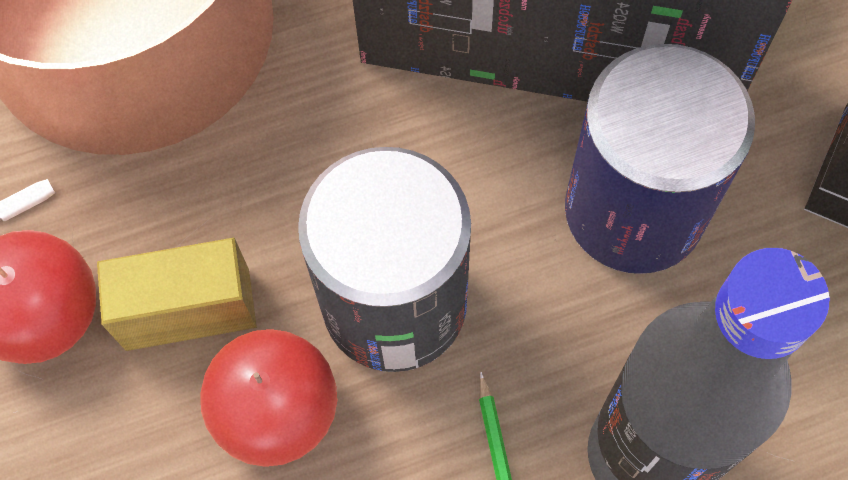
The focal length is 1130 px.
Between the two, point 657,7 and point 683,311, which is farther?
point 657,7

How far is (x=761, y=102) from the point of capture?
24.53 inches

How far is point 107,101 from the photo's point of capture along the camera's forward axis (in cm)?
56.2

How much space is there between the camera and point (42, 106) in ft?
1.873

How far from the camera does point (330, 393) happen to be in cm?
52.4

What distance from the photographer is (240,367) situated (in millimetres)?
512

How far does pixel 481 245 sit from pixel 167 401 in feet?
0.586

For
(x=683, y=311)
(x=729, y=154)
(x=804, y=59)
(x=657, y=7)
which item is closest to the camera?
(x=683, y=311)

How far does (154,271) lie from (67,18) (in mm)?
192

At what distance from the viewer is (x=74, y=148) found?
2.024 feet

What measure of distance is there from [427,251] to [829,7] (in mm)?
318

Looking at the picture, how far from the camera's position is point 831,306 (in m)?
0.578

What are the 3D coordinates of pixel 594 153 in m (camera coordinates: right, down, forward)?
(0.076, -0.038, 0.503)

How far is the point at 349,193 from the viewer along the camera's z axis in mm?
485

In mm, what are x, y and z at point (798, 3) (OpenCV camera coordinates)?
(214, -135, 647)

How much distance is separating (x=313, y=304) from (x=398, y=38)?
0.149 meters

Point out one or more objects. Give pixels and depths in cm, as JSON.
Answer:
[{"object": "block", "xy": [176, 294], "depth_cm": 53.7}]

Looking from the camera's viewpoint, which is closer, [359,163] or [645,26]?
[359,163]
